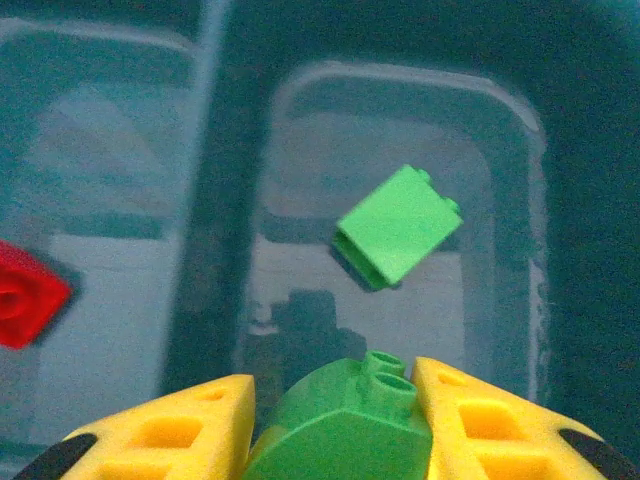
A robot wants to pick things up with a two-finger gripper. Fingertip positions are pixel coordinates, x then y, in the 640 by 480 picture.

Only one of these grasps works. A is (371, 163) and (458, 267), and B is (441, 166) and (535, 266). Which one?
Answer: A

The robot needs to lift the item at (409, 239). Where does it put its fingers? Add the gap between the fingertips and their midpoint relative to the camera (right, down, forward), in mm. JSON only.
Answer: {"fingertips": [[348, 190], [432, 278]], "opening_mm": 55, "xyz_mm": [34, -3, 178]}

